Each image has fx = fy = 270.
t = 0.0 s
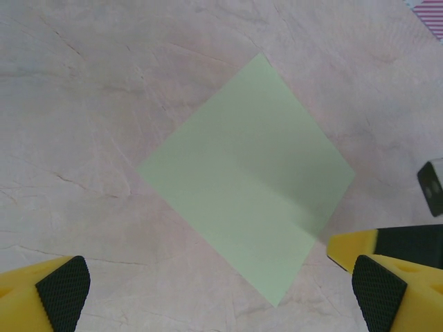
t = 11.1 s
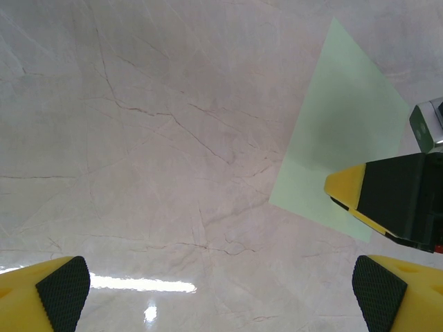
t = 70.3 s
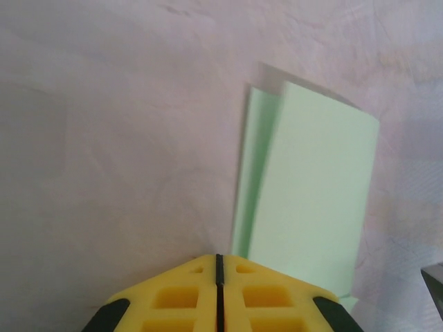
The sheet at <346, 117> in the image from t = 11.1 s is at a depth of 28.7 cm.
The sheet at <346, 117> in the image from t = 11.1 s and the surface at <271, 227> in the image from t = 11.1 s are 14.4 cm apart.
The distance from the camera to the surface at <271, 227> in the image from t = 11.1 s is 24.5 cm.
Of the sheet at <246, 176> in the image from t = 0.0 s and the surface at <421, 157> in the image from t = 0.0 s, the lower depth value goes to the sheet at <246, 176> in the image from t = 0.0 s.
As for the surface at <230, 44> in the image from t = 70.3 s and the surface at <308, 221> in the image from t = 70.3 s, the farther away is the surface at <308, 221> in the image from t = 70.3 s.
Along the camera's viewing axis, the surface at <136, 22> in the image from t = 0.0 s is 24.4 cm out.
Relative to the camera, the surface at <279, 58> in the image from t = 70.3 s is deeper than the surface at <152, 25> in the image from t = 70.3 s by 3.2 cm.
